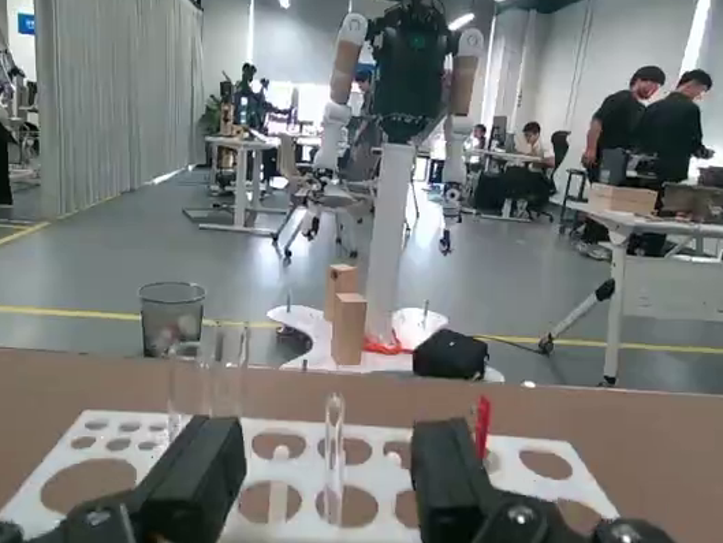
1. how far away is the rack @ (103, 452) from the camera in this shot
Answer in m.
From where the picture was taken, the rack @ (103, 452) is about 0.21 m away.
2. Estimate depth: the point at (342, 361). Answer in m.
Judging by eye, the point at (342, 361) is 1.94 m from the camera.
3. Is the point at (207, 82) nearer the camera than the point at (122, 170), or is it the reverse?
From the camera's viewpoint, the closer of the point at (207, 82) and the point at (122, 170) is the point at (122, 170).
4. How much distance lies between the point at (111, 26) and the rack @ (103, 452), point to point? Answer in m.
A string stretched from the point at (111, 26) to the rack @ (103, 452) would measure 5.63 m.
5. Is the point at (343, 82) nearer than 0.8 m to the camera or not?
No
